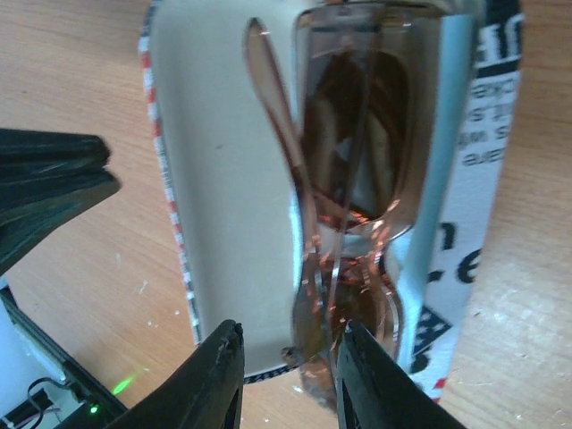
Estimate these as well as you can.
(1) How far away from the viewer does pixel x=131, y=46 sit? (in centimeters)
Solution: It's roughly 16.8 cm from the lens.
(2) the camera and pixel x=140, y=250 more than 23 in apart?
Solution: No.
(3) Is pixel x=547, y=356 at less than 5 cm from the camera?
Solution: No.
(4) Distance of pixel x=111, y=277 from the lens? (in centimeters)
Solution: 29.7 cm, roughly.
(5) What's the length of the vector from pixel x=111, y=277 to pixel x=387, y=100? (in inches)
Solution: 11.3 in
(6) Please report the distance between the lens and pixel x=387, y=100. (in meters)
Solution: It's 0.085 m away.
